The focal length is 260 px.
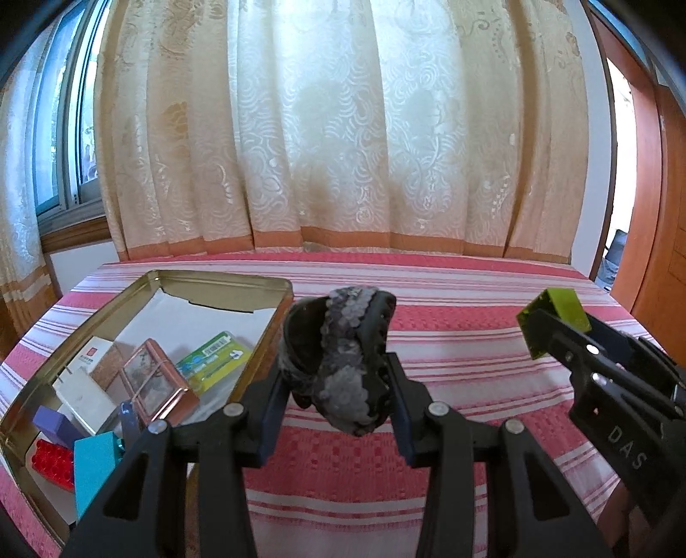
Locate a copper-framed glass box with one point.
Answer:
[158, 378]

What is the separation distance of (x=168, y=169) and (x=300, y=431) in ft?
1.488

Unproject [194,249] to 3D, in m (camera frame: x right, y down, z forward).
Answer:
(-0.272, -0.085, 0.445)

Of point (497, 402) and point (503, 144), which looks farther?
point (503, 144)

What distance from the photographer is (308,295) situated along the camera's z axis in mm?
329

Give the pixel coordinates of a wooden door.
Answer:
[651,214]

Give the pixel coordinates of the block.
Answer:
(567, 307)

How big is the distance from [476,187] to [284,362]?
1.569ft

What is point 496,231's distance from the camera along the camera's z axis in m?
0.446

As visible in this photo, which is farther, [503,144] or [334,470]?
[503,144]

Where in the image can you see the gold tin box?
(274, 338)

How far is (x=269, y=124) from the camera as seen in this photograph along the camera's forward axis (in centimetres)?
32.7

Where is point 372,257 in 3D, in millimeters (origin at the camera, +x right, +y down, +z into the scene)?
(64, -62, 444)

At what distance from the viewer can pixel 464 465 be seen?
0.051m

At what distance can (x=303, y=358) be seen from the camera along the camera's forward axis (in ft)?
0.311

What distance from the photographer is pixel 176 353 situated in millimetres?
212

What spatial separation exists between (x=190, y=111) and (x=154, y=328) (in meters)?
0.341

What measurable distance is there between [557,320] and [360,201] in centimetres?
36.4

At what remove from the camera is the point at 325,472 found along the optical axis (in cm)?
13.7

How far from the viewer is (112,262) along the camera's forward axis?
1.467 feet

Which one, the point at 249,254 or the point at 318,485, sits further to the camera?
the point at 249,254

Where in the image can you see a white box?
[86, 394]
